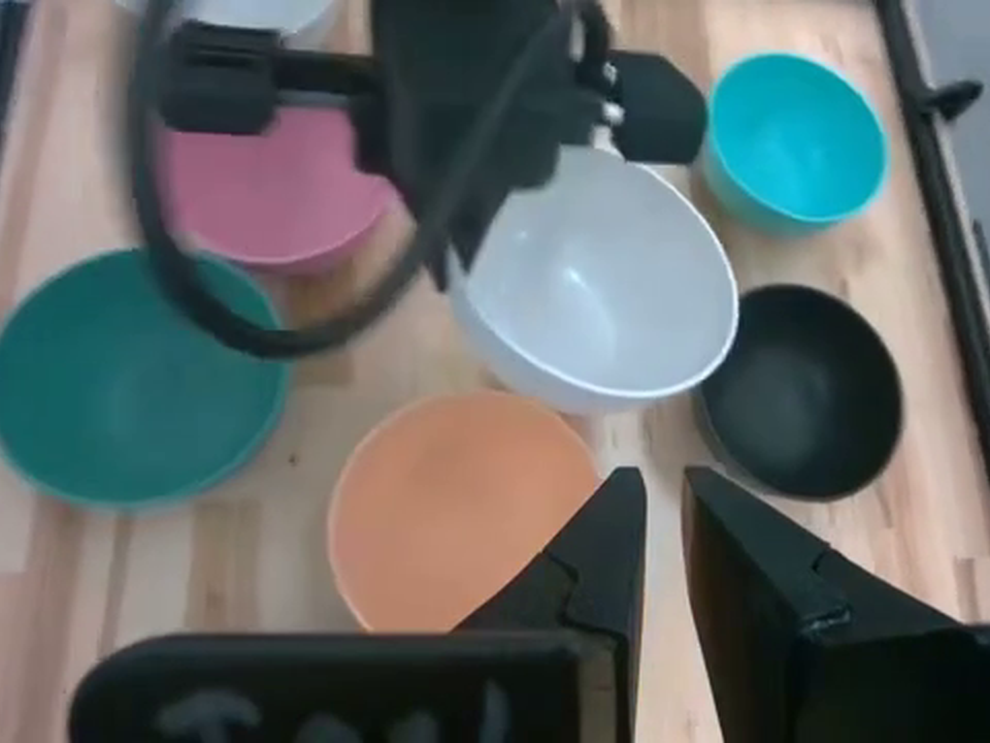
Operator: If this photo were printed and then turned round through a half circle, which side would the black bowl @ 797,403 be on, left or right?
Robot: left
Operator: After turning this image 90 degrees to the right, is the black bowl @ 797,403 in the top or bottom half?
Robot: bottom
